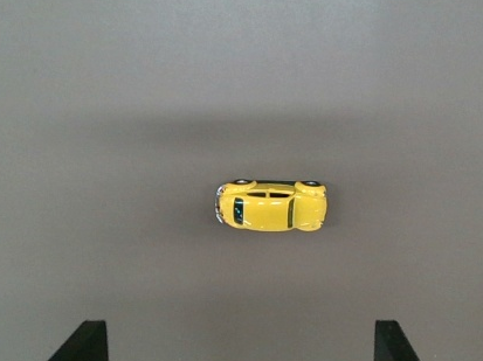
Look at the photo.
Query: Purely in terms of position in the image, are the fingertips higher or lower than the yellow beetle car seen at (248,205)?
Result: lower
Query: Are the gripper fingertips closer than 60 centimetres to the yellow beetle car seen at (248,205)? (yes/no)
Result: yes
